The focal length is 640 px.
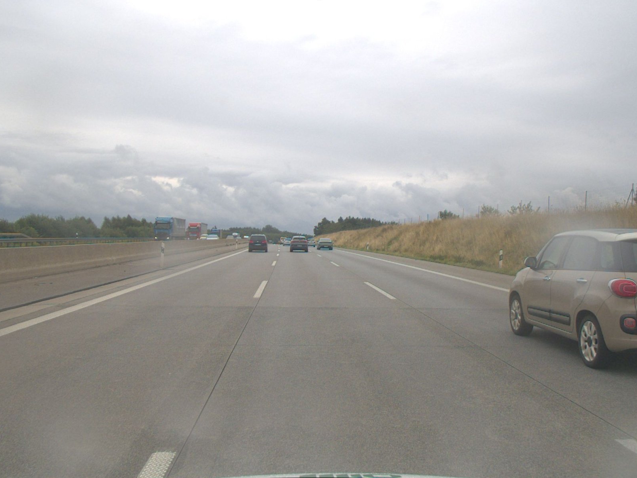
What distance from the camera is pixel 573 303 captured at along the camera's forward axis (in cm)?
850

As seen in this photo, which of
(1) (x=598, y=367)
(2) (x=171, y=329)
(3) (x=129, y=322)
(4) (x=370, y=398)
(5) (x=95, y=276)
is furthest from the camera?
(5) (x=95, y=276)

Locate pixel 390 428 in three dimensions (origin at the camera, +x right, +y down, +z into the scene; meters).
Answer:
(0.59, 1.46, 5.23)

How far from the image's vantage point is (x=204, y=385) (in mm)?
6680

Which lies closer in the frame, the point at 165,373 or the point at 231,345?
the point at 165,373

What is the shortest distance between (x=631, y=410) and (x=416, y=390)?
1.97 m

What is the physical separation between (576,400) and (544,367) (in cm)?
157

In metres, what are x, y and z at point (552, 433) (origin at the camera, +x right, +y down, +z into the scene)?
(1.87, 1.49, 5.17)

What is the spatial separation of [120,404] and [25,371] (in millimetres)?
1983

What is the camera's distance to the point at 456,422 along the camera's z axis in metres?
5.38

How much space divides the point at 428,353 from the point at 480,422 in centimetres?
320

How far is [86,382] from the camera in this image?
667 cm

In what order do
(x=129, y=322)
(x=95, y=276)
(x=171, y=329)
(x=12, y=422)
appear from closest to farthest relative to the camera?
(x=12, y=422) < (x=171, y=329) < (x=129, y=322) < (x=95, y=276)

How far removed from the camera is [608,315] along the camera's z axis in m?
7.54

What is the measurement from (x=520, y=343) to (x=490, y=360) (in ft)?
4.72

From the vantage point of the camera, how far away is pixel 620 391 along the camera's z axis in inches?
260

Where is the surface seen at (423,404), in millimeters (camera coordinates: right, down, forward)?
(968, 1464, 5967)

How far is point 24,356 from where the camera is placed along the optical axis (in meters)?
8.09

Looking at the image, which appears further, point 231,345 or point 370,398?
point 231,345

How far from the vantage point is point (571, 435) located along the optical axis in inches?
202

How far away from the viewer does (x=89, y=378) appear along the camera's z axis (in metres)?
6.96

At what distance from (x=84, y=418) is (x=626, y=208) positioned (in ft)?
109

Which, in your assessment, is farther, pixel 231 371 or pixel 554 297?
pixel 554 297
